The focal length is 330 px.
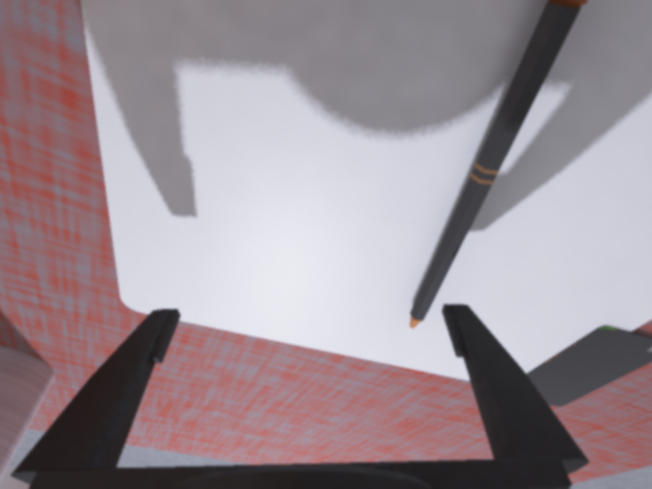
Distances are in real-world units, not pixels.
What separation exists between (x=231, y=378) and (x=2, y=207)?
14.9 cm

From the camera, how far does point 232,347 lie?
0.193 metres

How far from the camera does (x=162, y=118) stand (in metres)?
0.102

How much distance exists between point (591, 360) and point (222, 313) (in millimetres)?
206

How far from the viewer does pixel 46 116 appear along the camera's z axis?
0.104m

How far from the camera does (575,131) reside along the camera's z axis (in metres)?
0.098

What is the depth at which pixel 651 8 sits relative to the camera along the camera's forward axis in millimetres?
77

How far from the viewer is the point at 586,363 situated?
18.6cm

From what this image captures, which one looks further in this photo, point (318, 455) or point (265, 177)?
point (318, 455)

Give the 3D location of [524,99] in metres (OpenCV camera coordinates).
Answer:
(0.052, -0.038, 0.085)

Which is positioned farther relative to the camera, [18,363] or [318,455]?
[318,455]

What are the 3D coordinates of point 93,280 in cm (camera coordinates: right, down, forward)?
(-10.8, 1.7, 15.7)

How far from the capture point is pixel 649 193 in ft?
0.363

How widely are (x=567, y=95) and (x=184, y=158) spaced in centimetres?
11.7

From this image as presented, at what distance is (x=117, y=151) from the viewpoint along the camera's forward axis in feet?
0.361

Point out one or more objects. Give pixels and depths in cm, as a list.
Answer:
- pencil (499, 141): 9.3 cm
- card (595, 363): 18.5 cm

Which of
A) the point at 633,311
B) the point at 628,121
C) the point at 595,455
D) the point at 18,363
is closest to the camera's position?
the point at 628,121

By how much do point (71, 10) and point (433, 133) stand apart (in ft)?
0.333
